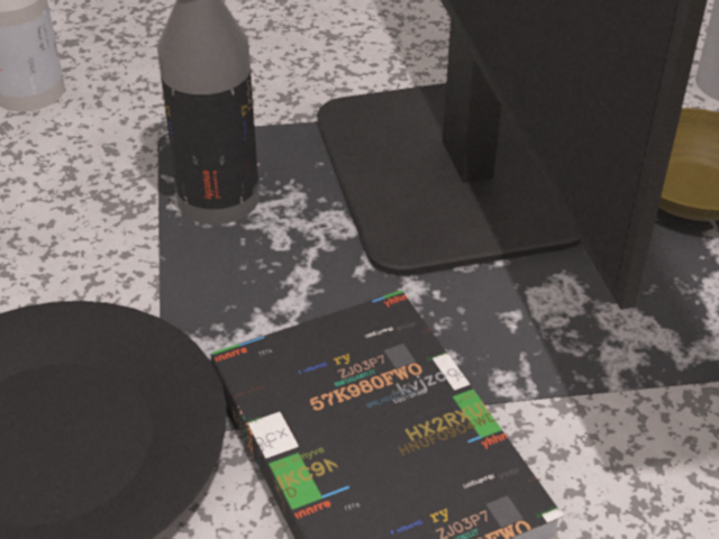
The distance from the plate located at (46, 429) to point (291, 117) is thirty-seven centimetres.
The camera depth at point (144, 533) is sixty-five centimetres.
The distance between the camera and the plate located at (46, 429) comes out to seventy-two centimetres.
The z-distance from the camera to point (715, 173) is ninety-one centimetres.
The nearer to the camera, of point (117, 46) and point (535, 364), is point (535, 364).
